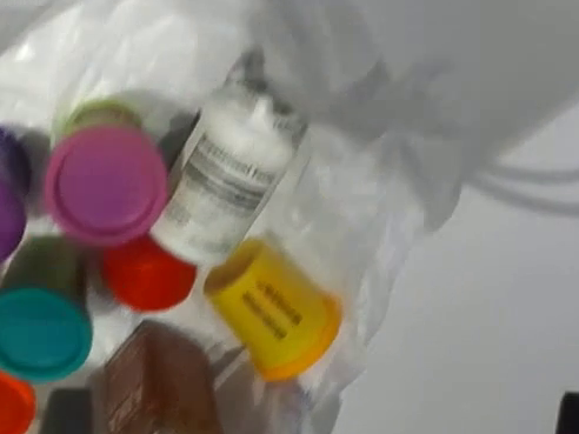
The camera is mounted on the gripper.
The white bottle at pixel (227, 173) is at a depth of 366 mm.
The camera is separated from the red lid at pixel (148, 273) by 388 mm.
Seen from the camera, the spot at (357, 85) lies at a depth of 347 mm.
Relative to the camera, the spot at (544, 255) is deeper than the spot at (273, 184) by 108 mm.
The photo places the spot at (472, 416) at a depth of 538 mm.
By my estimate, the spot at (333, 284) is 394 mm from the camera.
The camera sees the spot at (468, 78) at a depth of 427 mm.
